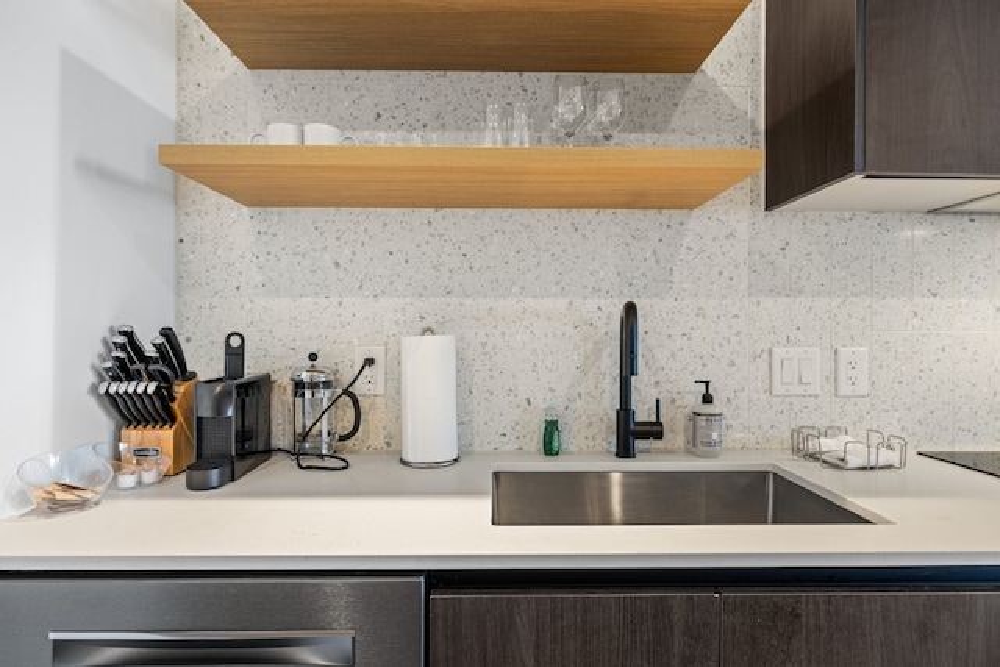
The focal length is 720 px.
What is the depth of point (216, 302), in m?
1.680
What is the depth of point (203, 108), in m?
1.676
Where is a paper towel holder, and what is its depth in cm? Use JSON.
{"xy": [416, 402], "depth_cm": 154.3}
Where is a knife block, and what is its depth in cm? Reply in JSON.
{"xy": [172, 435], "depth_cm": 146.7}
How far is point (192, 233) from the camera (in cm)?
168.0
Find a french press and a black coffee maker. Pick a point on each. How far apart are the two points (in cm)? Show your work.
French press: at (317, 410), depth ~ 165.2 cm
Black coffee maker: at (230, 422), depth ~ 143.3 cm
Gap across the image ~ 11.8 cm
Depth gap = 165.2 - 143.3 = 21.9 cm
Straight-line distance = sqrt(gap across the image**2 + depth gap**2) = sqrt(11.8**2 + 21.9**2) = 24.9 cm
